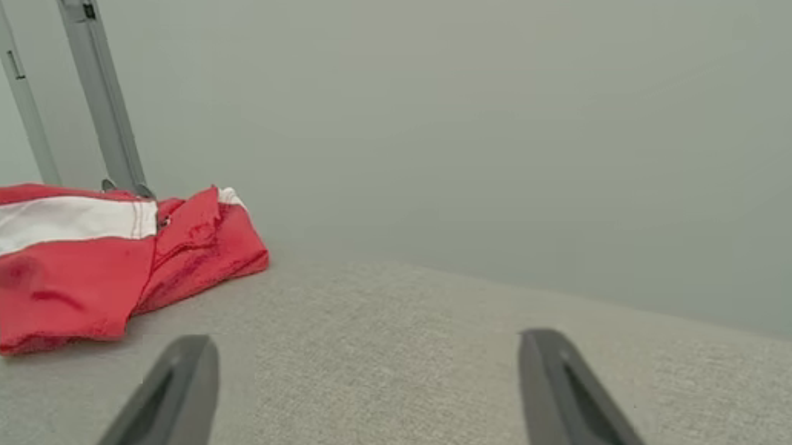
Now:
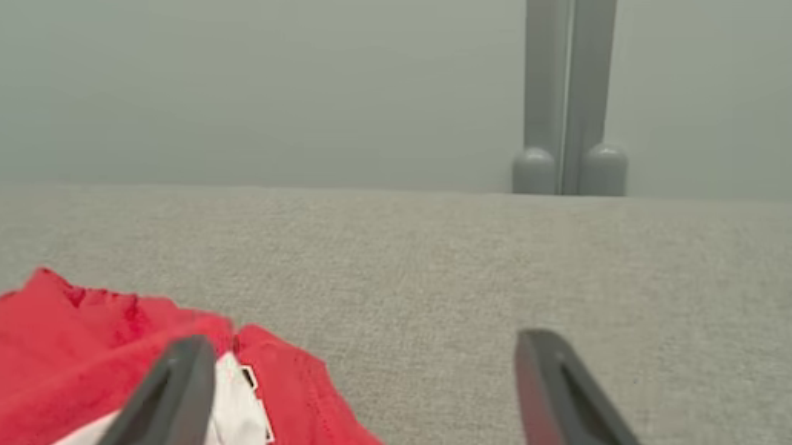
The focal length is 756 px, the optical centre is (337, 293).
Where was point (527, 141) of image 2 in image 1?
out of view
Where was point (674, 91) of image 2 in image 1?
out of view
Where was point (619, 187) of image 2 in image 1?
out of view
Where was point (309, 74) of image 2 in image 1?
[690, 192]
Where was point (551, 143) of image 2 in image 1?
out of view
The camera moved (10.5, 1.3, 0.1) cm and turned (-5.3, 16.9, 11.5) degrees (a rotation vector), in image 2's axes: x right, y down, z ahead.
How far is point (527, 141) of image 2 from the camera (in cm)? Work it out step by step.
In image 1: out of view, so can't triangulate
Estimated depth ≈ 70.6 cm
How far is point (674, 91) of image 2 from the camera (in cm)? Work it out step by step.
In image 1: out of view, so can't triangulate
Estimated depth ≈ 65.0 cm
